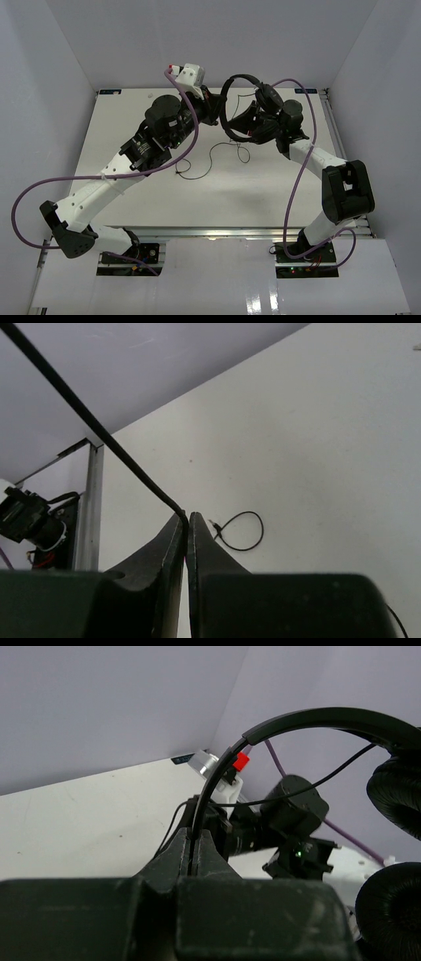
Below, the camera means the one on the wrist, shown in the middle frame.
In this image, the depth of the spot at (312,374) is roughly 60.3cm.
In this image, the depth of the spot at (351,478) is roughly 42.2cm.
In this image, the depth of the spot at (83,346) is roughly 67.2cm.
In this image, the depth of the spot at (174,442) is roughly 65.2cm.
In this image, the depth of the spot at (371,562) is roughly 34.4cm.
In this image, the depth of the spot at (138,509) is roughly 56.3cm.
